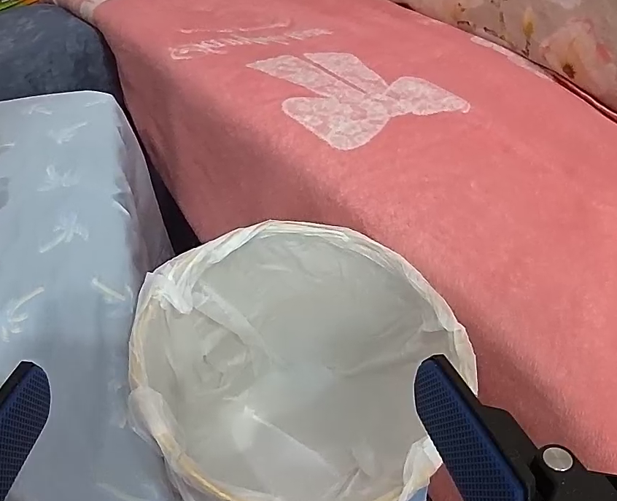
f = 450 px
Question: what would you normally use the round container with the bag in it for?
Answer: holding rubbish

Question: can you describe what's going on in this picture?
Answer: a gripper with two dark blue padded fingers is held above a round, lined container that looks empty. a pink fuzzy cover with a pale bow design fills the right side, and a light blue cloth with a palm tree pattern is on the left. some floral fabric shows in the top right corner.

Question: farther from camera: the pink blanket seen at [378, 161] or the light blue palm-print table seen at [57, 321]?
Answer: pink blanket

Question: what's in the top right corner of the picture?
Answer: floral fabric

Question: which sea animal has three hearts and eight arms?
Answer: an octopus

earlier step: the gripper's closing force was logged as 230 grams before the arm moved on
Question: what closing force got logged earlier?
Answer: 230 grams

